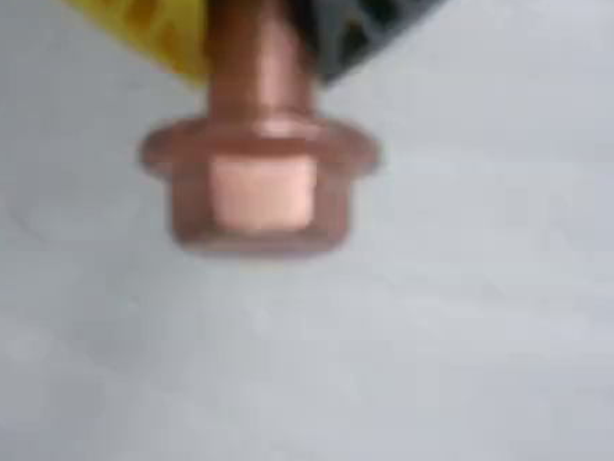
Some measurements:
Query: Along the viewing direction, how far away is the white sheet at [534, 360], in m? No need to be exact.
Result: 0.20
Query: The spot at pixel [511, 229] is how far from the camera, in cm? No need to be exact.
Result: 22
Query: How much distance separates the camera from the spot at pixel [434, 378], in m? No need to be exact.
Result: 0.20
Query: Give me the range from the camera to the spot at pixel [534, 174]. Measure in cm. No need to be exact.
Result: 23
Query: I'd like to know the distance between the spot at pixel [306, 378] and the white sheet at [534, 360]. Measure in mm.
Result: 72
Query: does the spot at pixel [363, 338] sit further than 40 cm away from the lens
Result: No
